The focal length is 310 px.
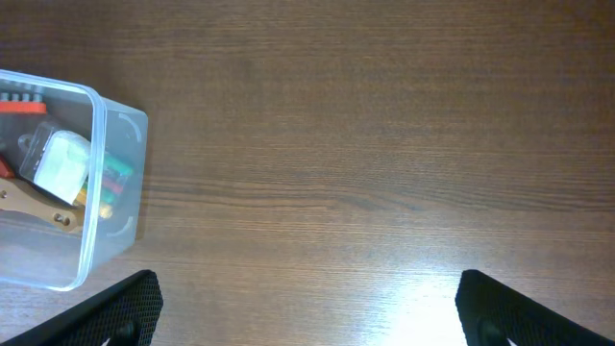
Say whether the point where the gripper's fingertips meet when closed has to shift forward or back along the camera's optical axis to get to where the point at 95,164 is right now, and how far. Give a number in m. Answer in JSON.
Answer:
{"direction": "forward", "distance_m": 0.176}

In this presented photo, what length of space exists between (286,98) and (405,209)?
0.18 m

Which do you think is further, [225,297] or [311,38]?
[225,297]

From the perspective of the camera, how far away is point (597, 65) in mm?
335

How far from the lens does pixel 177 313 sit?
0.38 metres

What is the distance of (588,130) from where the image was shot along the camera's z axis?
0.34m

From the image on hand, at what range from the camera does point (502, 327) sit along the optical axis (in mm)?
74

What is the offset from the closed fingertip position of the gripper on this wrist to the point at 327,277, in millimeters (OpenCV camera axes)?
(27, 89, 271)

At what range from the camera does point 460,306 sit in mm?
93

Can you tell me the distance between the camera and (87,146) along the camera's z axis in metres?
0.35

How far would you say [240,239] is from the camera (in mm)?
368

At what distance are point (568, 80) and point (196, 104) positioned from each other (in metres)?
0.41

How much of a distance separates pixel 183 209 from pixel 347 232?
19.5 centimetres

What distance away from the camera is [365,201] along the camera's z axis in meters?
0.36

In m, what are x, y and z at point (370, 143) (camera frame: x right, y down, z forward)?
(0.074, -0.032, 0.353)

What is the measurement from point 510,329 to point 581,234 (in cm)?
38.5

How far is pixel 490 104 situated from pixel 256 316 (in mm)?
365

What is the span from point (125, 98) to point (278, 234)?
0.24 metres

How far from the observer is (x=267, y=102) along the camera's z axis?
1.165 ft

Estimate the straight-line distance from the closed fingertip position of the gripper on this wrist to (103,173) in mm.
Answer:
269

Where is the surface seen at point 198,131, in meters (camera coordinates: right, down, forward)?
(-0.123, -0.047, 0.361)

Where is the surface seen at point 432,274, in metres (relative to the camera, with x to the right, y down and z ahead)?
(0.148, 0.118, 0.359)

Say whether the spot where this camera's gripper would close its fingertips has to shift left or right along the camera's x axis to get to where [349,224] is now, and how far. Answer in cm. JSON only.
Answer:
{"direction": "right", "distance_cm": 5.2}
